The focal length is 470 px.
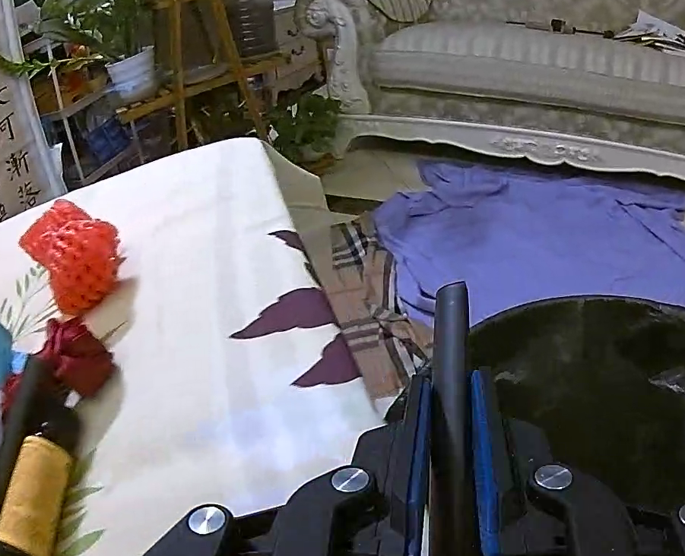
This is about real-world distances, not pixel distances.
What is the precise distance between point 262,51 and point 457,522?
4.838 feet

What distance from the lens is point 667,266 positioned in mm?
1040

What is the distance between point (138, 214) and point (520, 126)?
4.542 ft

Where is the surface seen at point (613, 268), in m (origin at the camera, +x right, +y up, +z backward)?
(0.701, 0.024, -1.067)

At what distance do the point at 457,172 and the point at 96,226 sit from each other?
146.5 centimetres

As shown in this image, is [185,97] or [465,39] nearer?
[185,97]

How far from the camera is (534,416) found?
11.60 inches

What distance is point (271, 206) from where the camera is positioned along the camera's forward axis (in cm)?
29.6

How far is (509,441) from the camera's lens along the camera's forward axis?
3.39 inches

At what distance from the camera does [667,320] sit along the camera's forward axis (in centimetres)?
25.8

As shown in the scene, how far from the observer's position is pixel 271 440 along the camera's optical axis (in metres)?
0.164

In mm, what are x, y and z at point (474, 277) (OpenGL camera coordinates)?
(330, 1, -1134)

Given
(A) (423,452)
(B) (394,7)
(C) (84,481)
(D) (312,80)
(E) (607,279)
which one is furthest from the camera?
(D) (312,80)

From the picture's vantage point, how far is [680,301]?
3.057ft

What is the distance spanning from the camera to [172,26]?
3.598 ft

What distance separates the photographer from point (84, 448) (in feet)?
0.562

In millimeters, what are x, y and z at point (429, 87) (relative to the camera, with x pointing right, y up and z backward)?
(270, 642, -1461)

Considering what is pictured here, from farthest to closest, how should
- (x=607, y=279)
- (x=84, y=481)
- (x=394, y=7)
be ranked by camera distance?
(x=394, y=7) > (x=607, y=279) > (x=84, y=481)

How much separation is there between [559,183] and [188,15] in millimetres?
1312

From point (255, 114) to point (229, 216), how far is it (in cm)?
119.4

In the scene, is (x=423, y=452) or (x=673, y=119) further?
(x=673, y=119)

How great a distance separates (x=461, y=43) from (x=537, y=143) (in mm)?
426

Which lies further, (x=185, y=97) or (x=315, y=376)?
(x=185, y=97)
